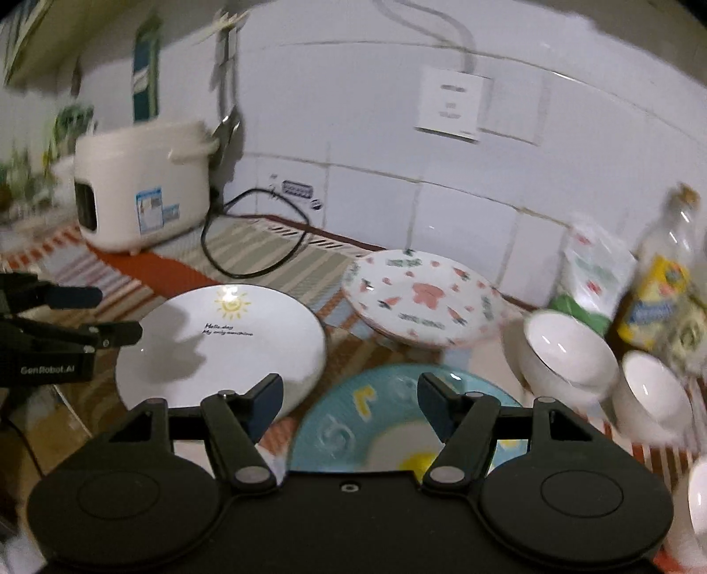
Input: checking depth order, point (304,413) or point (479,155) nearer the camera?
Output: Out of point (304,413) and point (479,155), closest to the camera is point (304,413).
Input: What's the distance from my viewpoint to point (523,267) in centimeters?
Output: From where the picture was taken, point (523,267) is about 43.4 cm away.
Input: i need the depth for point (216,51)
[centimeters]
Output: The camera sees point (216,51) at a depth of 44.6 cm.
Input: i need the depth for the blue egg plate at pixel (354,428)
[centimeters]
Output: The blue egg plate at pixel (354,428) has a depth from the camera of 24.9 cm.
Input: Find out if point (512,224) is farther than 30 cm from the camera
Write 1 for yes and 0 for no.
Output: 1
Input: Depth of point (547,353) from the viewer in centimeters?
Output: From the viewpoint of this photo, point (547,353) is 31.9 cm away.
